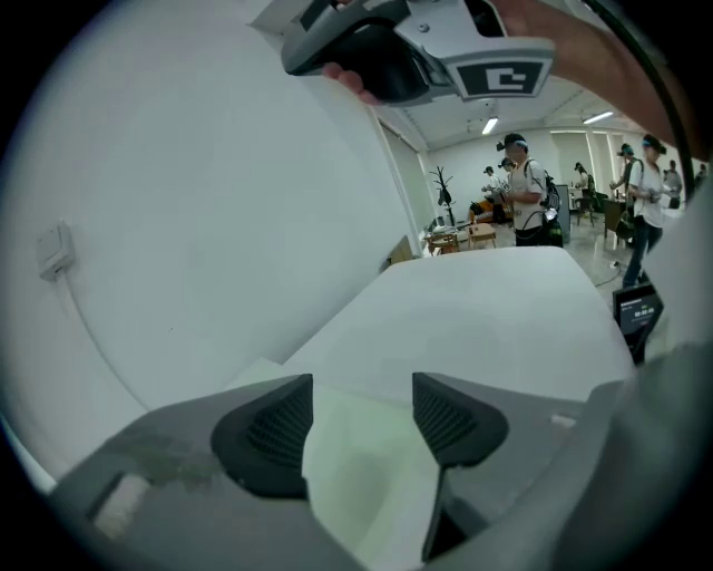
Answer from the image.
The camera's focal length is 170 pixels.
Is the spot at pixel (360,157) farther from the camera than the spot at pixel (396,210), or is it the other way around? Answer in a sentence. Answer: I'd go with the spot at pixel (396,210).
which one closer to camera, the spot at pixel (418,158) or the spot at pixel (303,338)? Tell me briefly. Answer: The spot at pixel (303,338), I think.
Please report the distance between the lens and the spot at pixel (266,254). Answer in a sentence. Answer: It's roughly 17.4 inches from the lens.
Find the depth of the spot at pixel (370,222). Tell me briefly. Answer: Looks like 36.6 inches.
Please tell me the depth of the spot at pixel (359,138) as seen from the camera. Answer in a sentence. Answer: The spot at pixel (359,138) sits about 36.0 inches away.
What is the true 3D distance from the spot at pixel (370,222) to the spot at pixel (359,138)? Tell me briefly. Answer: 24.9 inches or so.
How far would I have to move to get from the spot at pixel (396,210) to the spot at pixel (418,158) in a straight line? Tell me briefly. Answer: Just about 114.0 inches.
